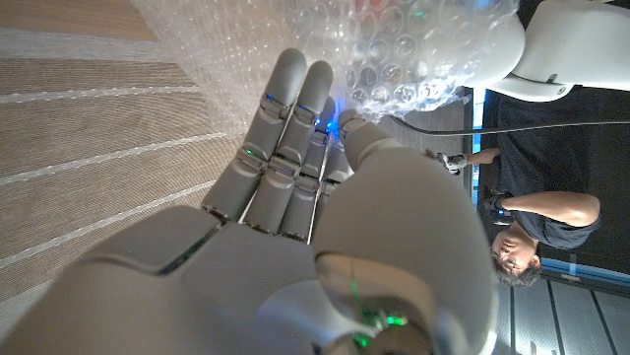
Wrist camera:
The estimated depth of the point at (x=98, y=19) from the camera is 14.0 inches.
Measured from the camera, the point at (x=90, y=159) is 16.0 inches away.
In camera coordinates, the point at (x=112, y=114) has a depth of 16.8 inches.
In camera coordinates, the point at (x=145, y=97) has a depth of 18.3 inches.
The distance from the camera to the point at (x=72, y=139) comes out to 15.3 inches.
